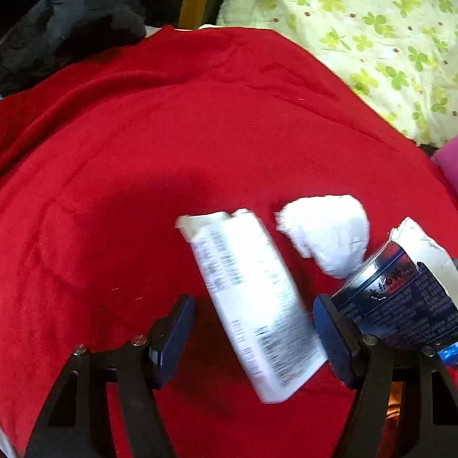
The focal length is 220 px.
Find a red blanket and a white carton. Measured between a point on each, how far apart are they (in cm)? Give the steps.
Red blanket: pixel (112, 176), depth ≈ 14.4 cm
White carton: pixel (253, 296), depth ≈ 10.5 cm
Difference across the image ≈ 14.0 cm
Depth difference = 14.4 - 10.5 = 3.9 cm
Total distance = √(difference across the image² + depth difference²) = √(14.0² + 3.9²) = 14.5 cm
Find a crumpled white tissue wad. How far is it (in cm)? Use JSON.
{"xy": [327, 233], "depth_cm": 13.1}
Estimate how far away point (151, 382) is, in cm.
5.9
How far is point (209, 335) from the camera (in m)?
0.11
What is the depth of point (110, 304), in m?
0.10
